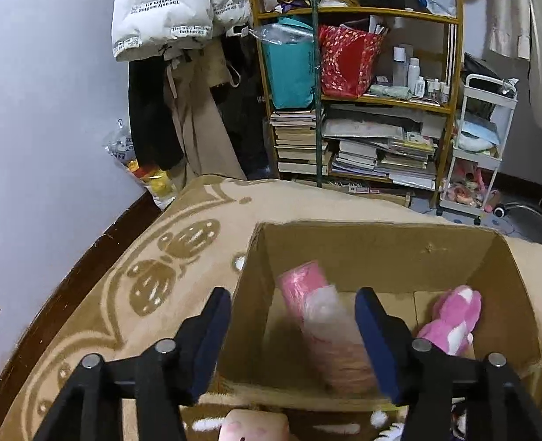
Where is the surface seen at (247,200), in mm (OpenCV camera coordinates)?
(-42, -35, 475)

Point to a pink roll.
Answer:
(324, 323)

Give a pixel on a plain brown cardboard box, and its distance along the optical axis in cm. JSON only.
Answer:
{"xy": [385, 253], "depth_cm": 24.3}

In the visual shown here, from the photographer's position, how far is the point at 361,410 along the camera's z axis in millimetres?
193

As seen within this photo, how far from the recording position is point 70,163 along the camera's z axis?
83.5 centimetres

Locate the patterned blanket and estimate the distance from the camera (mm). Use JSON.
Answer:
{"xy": [145, 288], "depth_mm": 365}

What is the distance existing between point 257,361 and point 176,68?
0.920m

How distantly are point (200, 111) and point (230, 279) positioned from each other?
81.0 centimetres

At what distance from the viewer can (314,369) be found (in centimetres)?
23.8

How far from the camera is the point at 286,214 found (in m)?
0.432

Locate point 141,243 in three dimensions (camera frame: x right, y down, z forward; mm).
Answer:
(-237, 41, 450)

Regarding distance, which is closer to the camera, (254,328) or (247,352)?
(247,352)

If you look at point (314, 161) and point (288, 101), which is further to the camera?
point (314, 161)

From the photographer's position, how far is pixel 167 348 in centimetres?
7.2

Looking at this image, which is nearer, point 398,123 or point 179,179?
point 398,123

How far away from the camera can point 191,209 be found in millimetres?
497

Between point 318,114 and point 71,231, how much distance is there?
41.99 inches

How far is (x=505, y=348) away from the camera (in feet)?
0.499

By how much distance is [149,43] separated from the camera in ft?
1.794

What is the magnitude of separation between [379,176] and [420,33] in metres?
0.640
